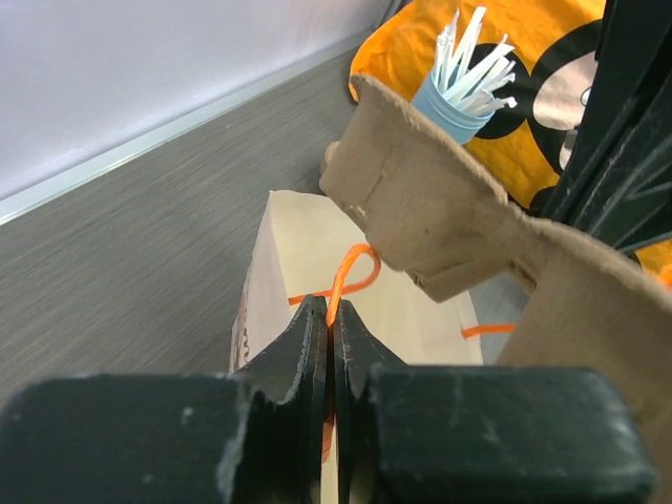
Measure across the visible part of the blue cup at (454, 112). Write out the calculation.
Actual size: about 9.9 cm
Endpoints: (420, 89), (479, 129)
Size in pixels = sqrt((479 - 420)^2 + (129 - 89)^2) = 71 px
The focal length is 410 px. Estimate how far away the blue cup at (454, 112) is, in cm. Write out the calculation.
Depth = focal length * actual size / size in pixels = 410 * 9.9 / 71 = 57.2 cm
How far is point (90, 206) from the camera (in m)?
0.47
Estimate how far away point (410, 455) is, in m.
0.03
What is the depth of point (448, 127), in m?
0.56
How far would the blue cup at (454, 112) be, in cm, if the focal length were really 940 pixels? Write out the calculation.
Depth = focal length * actual size / size in pixels = 940 * 9.9 / 71 = 131.1 cm
